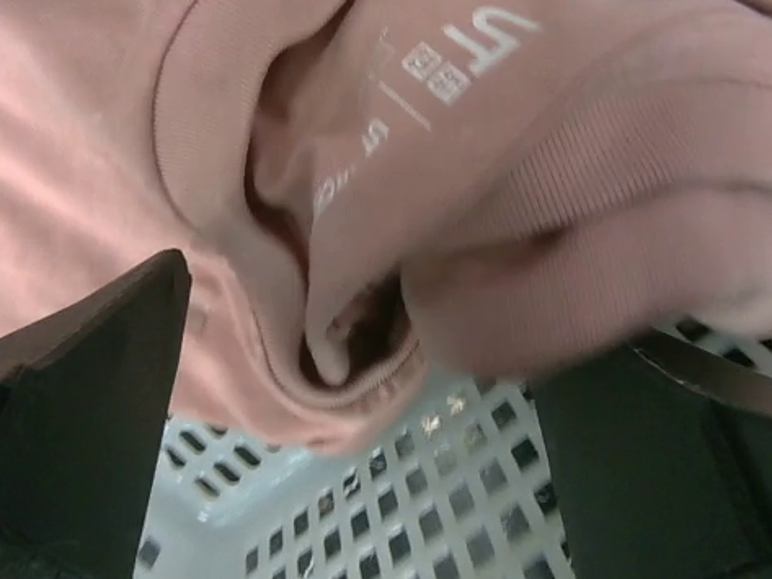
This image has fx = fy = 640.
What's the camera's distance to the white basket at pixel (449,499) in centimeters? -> It's about 16 cm away.
